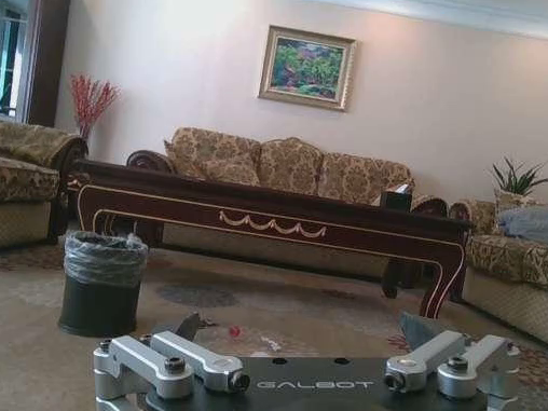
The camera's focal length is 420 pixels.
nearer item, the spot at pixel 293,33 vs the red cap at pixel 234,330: the red cap at pixel 234,330
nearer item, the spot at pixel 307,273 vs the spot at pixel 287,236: the spot at pixel 287,236
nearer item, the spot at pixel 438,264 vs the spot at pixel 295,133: the spot at pixel 438,264
